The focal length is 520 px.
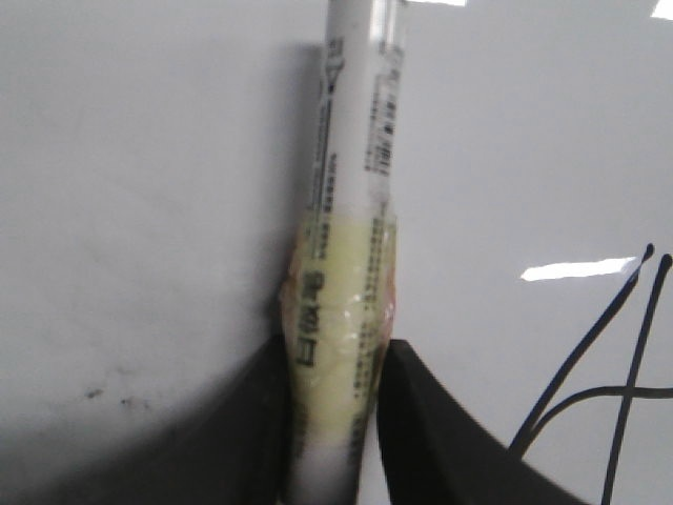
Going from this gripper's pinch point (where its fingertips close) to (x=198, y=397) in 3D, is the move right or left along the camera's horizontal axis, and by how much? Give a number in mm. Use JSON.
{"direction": "left", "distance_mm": 28}

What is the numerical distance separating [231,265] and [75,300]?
30 mm

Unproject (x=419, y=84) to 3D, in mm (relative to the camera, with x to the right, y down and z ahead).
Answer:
(18, -33, 115)

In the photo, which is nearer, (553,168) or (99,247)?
(99,247)

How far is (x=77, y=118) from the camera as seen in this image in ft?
0.321

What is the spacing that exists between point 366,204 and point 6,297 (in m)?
0.069

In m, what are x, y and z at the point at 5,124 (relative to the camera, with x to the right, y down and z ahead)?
(-0.060, -0.019, 0.095)

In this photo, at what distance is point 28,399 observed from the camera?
0.100 m

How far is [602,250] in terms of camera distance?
0.435 feet

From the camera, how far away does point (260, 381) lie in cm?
9.1

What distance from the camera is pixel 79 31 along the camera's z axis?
0.097 meters

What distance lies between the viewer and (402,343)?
113 mm

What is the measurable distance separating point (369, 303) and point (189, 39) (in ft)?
0.202

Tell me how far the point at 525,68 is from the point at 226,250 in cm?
8.0

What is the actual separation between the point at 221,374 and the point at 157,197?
0.038 meters

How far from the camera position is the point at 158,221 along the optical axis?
103 mm

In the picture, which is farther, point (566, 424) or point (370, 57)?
point (566, 424)

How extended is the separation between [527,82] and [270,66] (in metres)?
0.060

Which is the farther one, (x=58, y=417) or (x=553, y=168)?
(x=553, y=168)

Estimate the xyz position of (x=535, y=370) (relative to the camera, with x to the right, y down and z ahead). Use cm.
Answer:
(5.0, 3.5, 13.1)

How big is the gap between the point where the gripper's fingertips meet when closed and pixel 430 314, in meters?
0.027

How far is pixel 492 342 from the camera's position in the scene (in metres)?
0.127

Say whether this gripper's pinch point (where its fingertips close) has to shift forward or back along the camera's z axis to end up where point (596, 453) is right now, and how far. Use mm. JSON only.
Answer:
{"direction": "forward", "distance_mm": 22}

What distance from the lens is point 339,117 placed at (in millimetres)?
89

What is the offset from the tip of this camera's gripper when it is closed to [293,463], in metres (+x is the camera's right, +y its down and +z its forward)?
(-0.007, 0.009, -0.022)
